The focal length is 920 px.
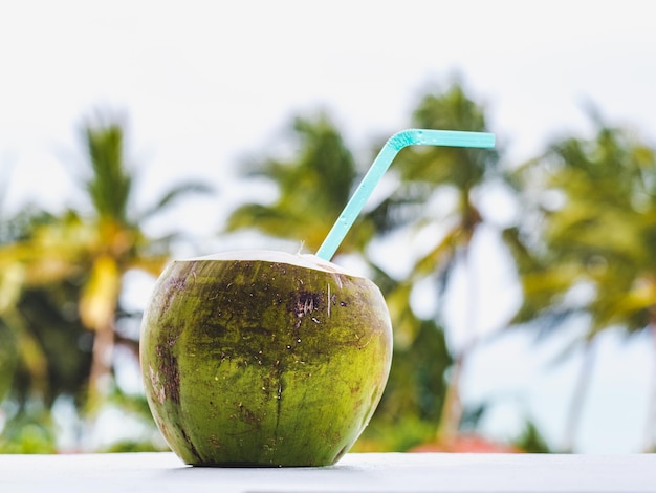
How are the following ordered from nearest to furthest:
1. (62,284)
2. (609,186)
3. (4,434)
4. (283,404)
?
(283,404) → (4,434) → (609,186) → (62,284)

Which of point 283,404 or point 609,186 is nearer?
point 283,404

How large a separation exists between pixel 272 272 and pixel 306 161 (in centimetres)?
1364

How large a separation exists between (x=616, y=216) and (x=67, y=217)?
330 inches

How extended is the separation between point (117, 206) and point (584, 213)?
23.3 ft

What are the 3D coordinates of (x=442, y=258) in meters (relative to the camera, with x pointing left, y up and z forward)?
(-1.82, -0.19, 14.66)

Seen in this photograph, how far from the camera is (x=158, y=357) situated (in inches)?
58.2

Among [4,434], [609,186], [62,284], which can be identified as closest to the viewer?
[4,434]

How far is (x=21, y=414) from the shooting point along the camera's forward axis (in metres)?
17.7

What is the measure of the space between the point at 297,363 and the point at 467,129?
12.7 m

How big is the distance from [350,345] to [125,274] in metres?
13.5

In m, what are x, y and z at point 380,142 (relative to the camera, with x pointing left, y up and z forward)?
(-0.82, 1.62, 14.38)

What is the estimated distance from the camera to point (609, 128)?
15305 millimetres

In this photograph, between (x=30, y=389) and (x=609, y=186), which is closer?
(x=609, y=186)

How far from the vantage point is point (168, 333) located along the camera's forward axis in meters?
1.46

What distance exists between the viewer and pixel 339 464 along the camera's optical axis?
5.26 ft

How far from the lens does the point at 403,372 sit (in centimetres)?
1460

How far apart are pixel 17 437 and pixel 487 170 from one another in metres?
8.32

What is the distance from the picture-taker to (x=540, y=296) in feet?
46.7

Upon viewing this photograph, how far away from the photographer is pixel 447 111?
46.2 ft

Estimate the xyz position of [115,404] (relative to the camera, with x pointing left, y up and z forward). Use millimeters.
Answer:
(2294, -1705, 9984)

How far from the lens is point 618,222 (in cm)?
1309

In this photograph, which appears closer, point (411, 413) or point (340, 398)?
point (340, 398)
